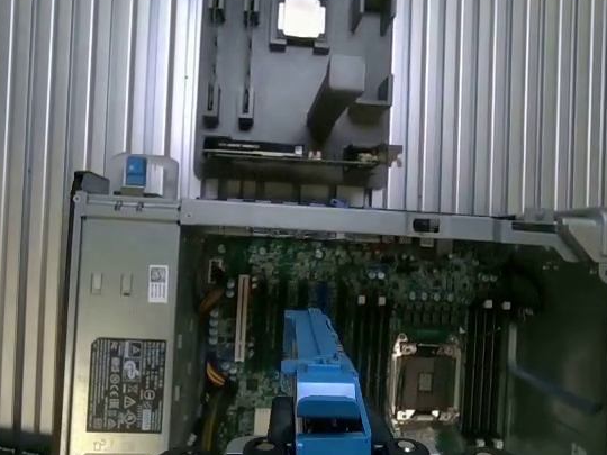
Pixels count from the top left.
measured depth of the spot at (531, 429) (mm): 442
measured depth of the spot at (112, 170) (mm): 320
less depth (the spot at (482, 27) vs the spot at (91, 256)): spot at (91, 256)
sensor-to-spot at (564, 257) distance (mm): 348
